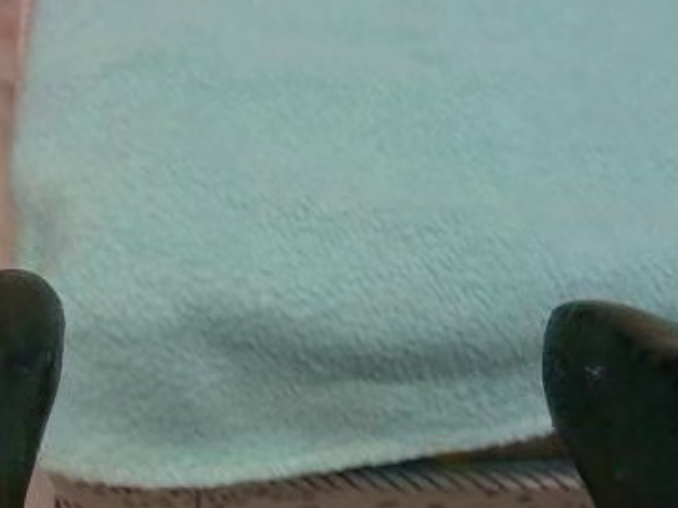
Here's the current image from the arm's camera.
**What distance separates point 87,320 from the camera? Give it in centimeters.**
18.7 cm

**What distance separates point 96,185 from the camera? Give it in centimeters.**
21.1 cm

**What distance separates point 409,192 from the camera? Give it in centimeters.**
22.7 cm

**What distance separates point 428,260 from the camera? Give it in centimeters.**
21.4 cm

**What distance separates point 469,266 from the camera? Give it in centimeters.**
21.5 cm

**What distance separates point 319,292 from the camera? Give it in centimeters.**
20.2 cm

